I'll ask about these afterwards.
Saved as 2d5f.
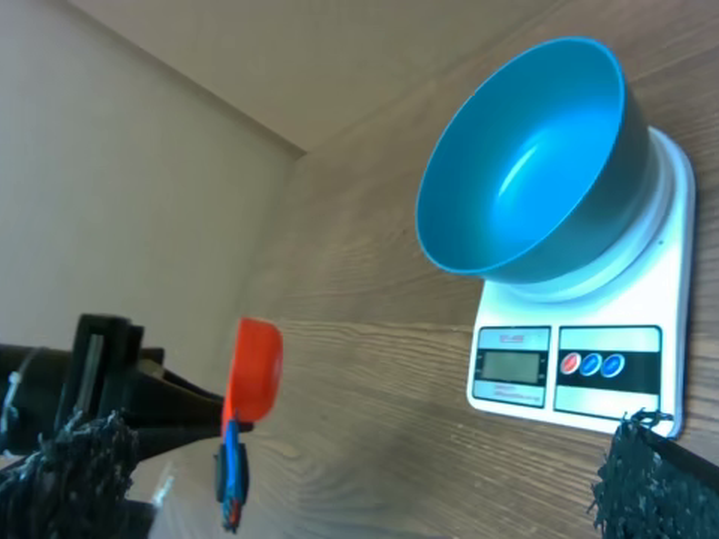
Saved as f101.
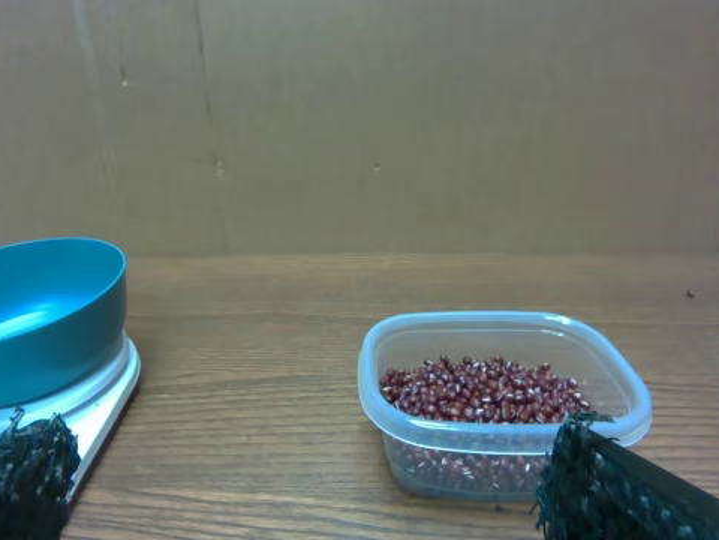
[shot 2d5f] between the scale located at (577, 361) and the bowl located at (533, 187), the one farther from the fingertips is the bowl.
